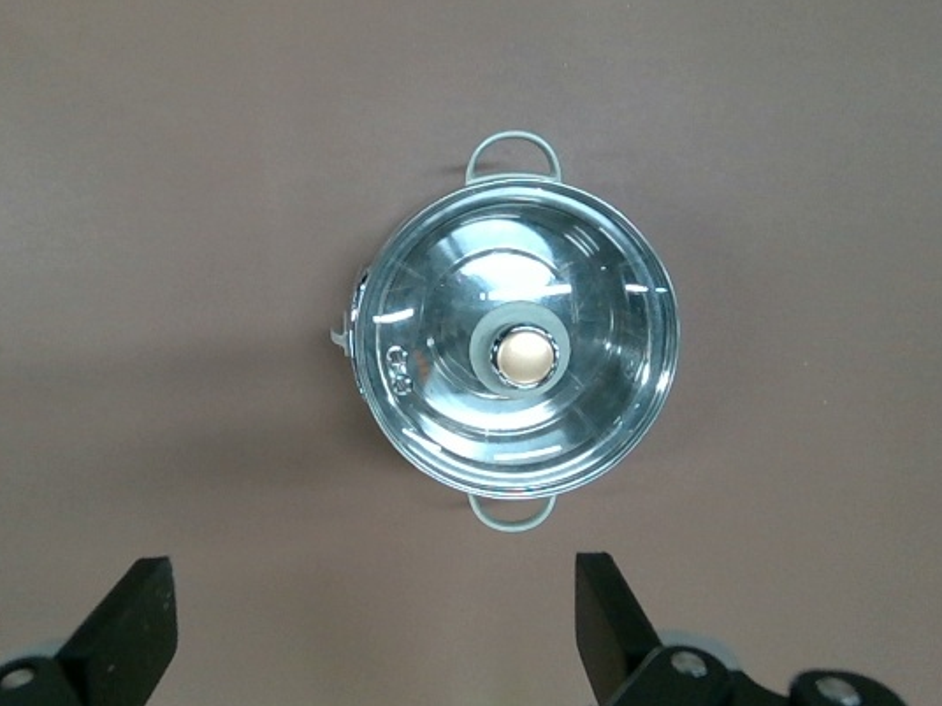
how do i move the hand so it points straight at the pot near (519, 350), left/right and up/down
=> In the plane normal to the approach direction, the tool must move to align with the pot near (519, 350) by 7.9cm right and 0.5cm up.
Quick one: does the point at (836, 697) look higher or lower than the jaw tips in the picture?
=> In the picture, the point at (836, 697) appears lower than the jaw tips.
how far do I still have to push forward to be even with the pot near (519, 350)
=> The gripper's remaining advance to be level with the pot near (519, 350) is 29.2cm.
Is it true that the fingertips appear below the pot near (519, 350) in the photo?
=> Yes.
